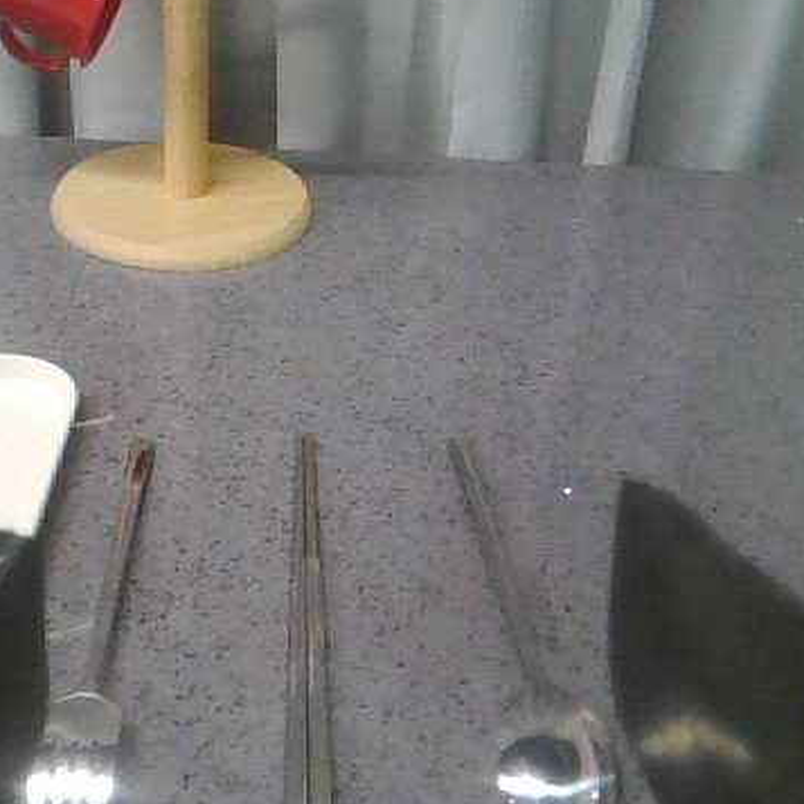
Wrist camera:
In a mirror-image copy of this photo, is the fork at pixel (73, 773) to the right or left of the spoon at pixel (557, 773)?
Right.
To stop the fork at pixel (73, 773) from being pushed sideways into the spoon at pixel (557, 773), which side of the fork at pixel (73, 773) should a stopper go on, right or left, as the camera sees it?
Right.
